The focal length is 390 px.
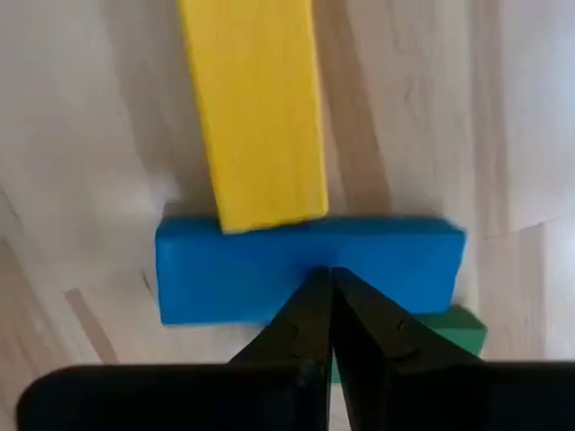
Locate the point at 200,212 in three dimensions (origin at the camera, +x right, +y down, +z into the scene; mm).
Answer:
(-26, -1, 118)

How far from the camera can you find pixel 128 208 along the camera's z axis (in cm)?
11.3

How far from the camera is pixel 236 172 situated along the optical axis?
0.103 m

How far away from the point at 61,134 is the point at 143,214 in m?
0.030

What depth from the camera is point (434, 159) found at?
12.5 centimetres

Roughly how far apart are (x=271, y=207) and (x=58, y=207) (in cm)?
6.0

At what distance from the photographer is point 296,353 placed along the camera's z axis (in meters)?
0.061

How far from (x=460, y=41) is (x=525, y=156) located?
1.86 inches

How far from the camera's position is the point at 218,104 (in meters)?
0.096

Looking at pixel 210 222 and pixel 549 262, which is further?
pixel 549 262

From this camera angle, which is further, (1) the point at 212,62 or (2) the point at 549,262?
(2) the point at 549,262

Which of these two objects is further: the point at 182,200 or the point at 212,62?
the point at 182,200

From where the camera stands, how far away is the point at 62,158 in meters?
0.105

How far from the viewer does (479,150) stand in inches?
4.96

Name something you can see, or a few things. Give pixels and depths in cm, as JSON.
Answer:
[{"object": "small blue rectangular block", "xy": [230, 269], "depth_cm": 11.4}]

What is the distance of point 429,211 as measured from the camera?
0.432 ft

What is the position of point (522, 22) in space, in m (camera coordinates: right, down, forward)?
(0.070, -0.057, 0.113)

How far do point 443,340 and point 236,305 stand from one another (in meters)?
0.068
